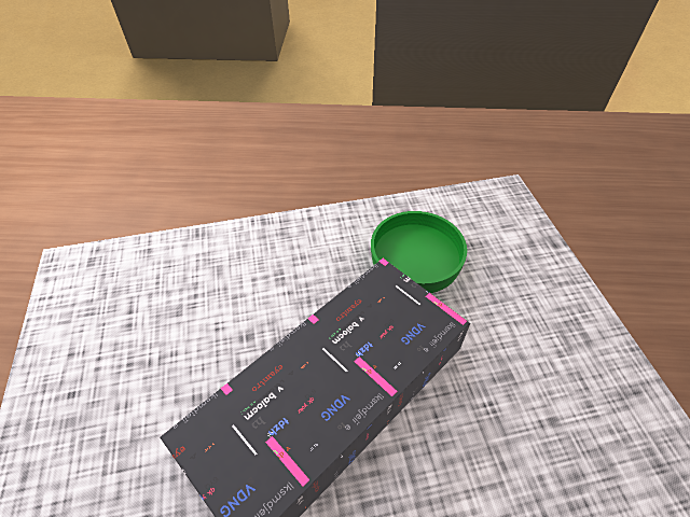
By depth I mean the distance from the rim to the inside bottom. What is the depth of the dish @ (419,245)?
0.017 m
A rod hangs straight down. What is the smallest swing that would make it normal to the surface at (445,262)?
0 deg
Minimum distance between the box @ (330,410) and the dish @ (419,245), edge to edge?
0.005 m
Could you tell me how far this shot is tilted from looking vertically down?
39 deg
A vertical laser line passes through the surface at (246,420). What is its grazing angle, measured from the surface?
90 deg
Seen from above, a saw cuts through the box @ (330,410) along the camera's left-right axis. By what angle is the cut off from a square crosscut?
46 deg
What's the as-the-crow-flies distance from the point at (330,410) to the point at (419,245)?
0.221 m
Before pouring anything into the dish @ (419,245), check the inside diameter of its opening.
0.092 m
